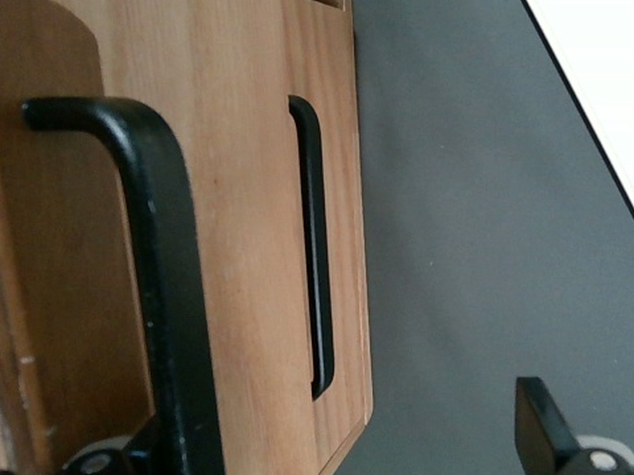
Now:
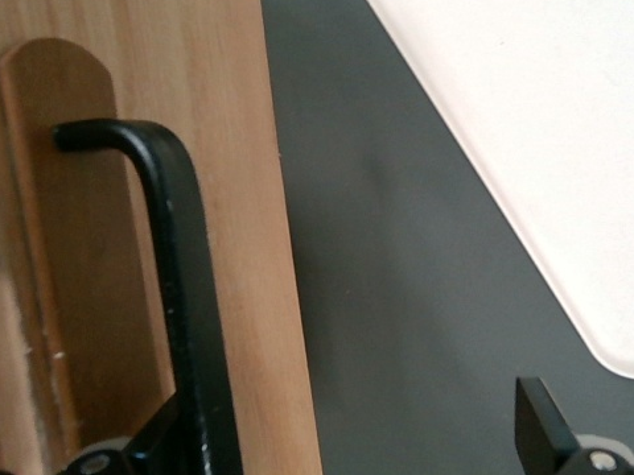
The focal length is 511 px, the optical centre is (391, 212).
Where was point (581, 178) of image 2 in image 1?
out of view
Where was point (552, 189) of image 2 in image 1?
out of view
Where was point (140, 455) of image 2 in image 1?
on the gripper
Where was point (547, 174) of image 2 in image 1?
out of view
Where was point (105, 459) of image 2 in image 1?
on the gripper
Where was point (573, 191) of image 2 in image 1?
out of view
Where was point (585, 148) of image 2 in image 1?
out of view
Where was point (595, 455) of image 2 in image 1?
on the gripper
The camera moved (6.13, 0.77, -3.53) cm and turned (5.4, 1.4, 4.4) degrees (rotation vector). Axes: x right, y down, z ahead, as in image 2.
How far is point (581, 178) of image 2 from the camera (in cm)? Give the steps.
Match in image 1: out of view, so can't triangulate
Estimated depth ≈ 34.7 cm
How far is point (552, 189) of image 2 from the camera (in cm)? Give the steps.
Match in image 1: out of view, so can't triangulate
Estimated depth ≈ 35.4 cm
